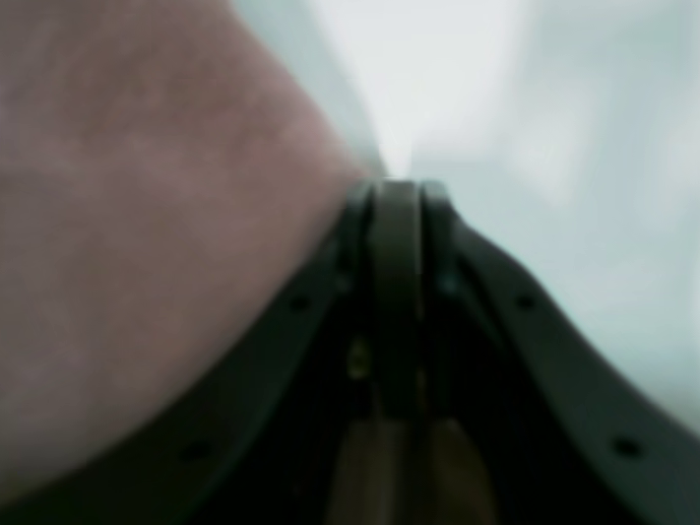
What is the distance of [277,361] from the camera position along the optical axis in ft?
0.243

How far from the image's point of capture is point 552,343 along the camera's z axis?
0.071 meters

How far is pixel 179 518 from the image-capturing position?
0.053 m

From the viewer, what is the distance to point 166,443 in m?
0.063

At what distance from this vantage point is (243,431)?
6.3 centimetres

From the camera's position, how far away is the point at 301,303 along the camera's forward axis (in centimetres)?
8.7

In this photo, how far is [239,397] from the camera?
68 millimetres

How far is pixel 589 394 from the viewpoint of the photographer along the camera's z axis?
63 millimetres

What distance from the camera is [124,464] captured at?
0.060m
